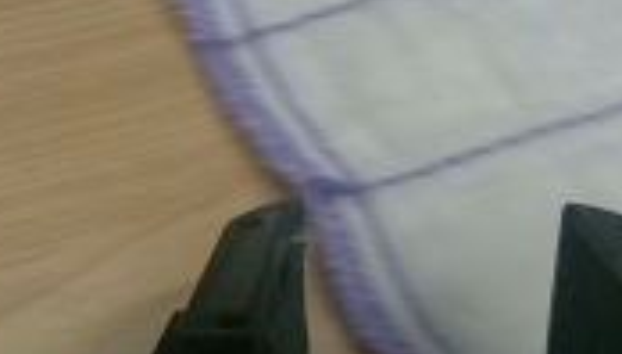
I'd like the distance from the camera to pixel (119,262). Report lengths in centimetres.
13.5 cm

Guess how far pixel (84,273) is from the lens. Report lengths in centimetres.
13.3 cm

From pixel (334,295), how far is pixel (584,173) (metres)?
0.056 m

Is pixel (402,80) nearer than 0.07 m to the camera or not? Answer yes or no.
No

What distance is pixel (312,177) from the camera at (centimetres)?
14.7 cm

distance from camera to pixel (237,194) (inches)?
5.7 in

